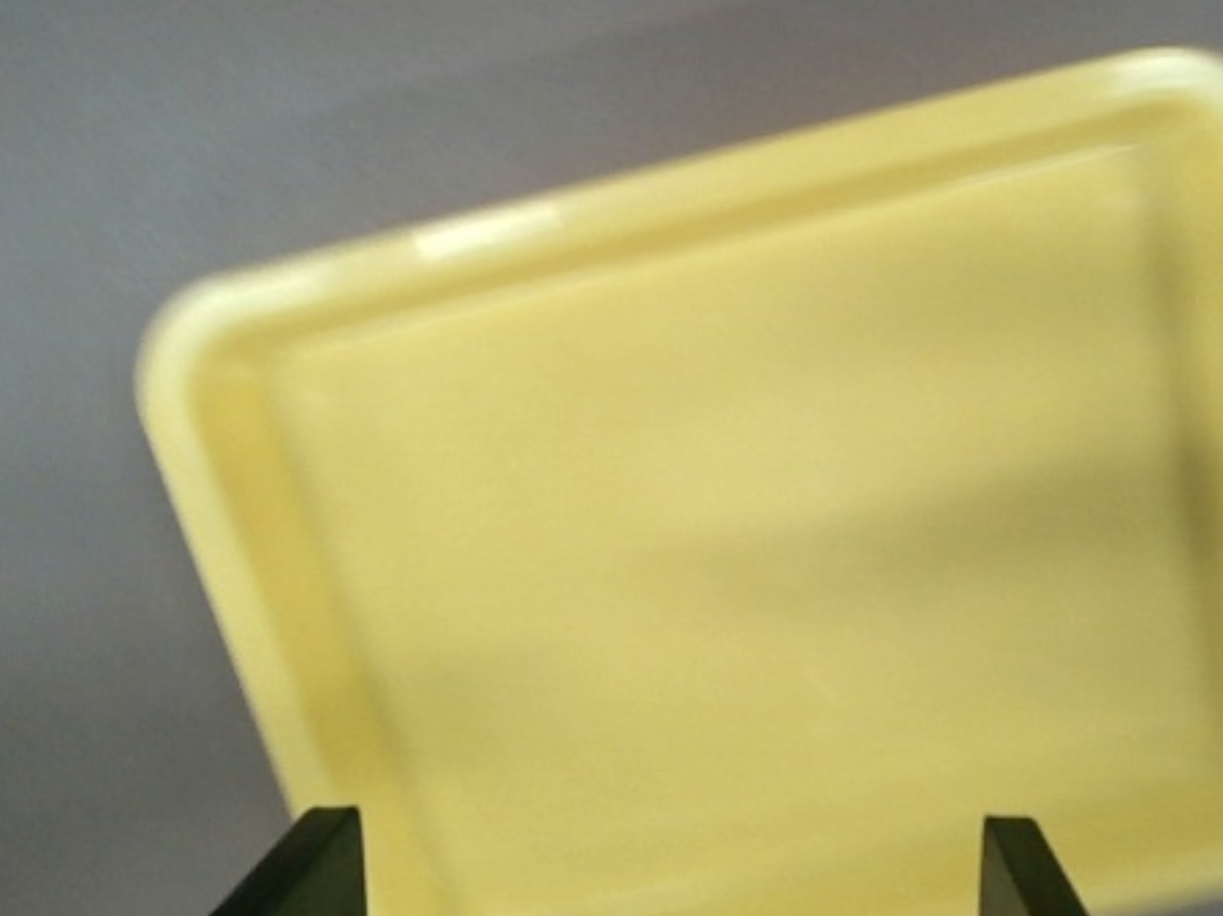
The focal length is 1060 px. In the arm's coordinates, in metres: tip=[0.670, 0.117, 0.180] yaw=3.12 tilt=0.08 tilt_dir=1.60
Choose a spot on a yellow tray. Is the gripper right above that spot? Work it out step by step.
Yellow tray: pixel (699, 531)
Spot straight below the gripper: (710, 526)
Error right in the picture ~ -0.004 m
Error up in the picture ~ -0.002 m
Picture right, in the arm's axes = (cos(yaw), sin(yaw)) = (cos(3.12), sin(3.12)) = (-1.000, 0.022)
Picture up, in the arm's axes = (-sin(yaw), cos(yaw)) = (-0.022, -1.000)
Move = error right * picture right + error up * picture up = -0.004 * (-1.000, 0.022) + (-0.002) * (-0.022, -1.000) = (0.004, 0.002) m
Goal = tip + move = (0.670, 0.117) + (0.004, 0.002) = (0.674, 0.119) m
Length of the move = sqrt(0.004**2 + 0.002**2) = 0.004 m
Lined up (within 0.02 m)? 0.004 < 0.02, so yes
